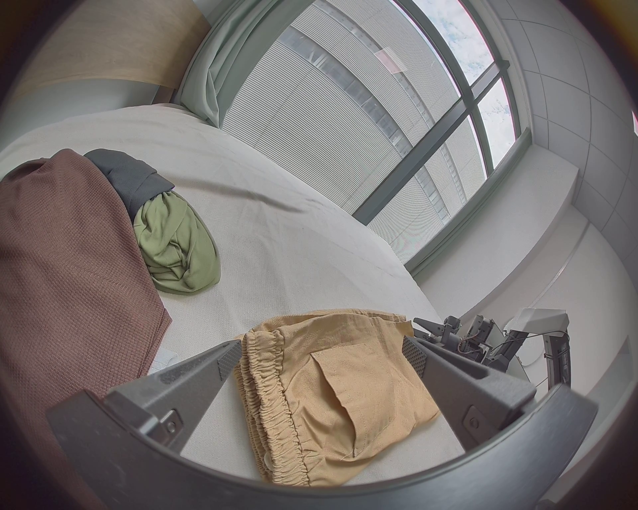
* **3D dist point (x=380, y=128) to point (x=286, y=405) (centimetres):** 149.3
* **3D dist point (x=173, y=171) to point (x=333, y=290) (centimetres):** 41.4
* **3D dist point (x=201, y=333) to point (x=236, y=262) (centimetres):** 11.9
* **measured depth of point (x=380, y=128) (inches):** 41.3
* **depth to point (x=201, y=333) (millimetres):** 145
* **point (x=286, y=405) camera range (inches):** 4.4
